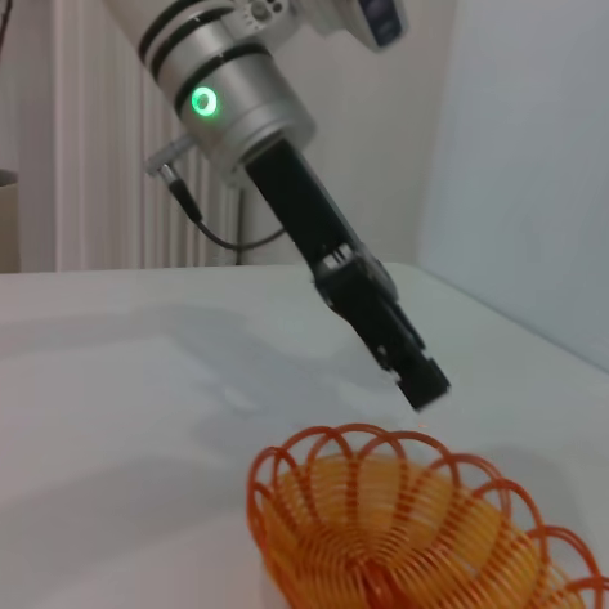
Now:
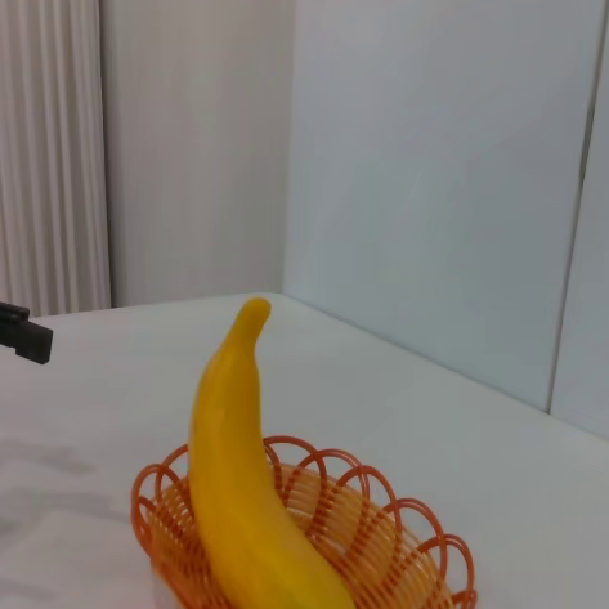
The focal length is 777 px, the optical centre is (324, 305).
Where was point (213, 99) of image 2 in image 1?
[359, 51]
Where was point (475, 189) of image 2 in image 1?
out of view
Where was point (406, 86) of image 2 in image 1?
[584, 43]
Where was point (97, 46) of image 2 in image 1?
out of view
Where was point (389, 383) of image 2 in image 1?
[529, 373]
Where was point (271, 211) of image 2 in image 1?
[409, 173]
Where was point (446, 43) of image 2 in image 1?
out of view
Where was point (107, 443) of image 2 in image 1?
[226, 407]
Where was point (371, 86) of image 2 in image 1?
[542, 42]
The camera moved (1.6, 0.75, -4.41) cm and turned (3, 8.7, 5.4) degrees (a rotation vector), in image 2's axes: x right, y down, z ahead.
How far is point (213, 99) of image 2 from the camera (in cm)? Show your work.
Same point in image 1: (359, 51)
Lens distortion: small
With the camera's turn undone = (359, 51) rotated by (-3, -8.7, -5.4) degrees = (219, 97)
Shift in x = 219 - 213 = 6 px, too small to triangulate
Estimated depth: about 135.7 cm
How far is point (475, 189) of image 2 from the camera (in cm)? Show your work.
Same point in image 1: out of view, so can't triangulate
Estimated depth: about 64.6 cm
